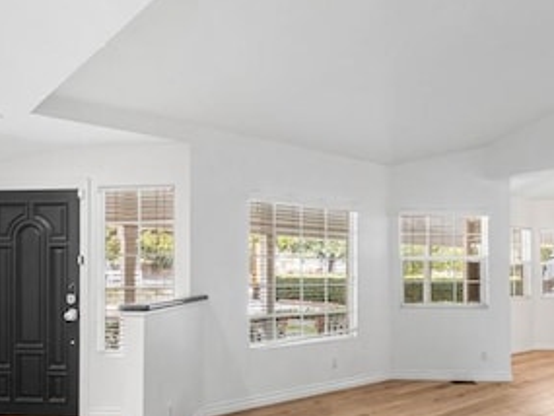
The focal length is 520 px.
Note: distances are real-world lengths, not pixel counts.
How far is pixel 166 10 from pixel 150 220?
217cm

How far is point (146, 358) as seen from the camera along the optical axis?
3.30 m

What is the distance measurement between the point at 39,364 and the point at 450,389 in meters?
4.22

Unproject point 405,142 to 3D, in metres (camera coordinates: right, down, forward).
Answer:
(1.40, -0.67, 5.76)

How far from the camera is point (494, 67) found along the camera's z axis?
14.7 feet

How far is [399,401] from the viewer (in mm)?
5085

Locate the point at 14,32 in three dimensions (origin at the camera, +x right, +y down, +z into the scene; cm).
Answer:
(-128, -84, 272)

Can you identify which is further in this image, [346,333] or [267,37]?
[346,333]

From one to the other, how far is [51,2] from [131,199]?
104 inches

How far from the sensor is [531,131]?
5820 millimetres

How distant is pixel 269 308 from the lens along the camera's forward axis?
523 centimetres

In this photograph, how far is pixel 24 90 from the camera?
137 inches

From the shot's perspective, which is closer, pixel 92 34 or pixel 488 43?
pixel 92 34

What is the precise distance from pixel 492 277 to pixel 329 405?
8.68ft

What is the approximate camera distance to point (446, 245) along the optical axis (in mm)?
6298

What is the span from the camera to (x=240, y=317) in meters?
4.96

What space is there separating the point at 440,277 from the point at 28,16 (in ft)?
16.9

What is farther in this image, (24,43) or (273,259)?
(273,259)

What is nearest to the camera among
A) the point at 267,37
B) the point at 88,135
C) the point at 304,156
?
the point at 267,37

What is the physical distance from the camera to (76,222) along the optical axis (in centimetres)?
492

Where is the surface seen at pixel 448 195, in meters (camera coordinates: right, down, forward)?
(2.06, -0.12, 6.29)

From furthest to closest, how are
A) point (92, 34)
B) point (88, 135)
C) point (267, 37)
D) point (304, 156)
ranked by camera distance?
point (304, 156), point (88, 135), point (267, 37), point (92, 34)

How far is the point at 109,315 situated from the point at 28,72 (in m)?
2.42
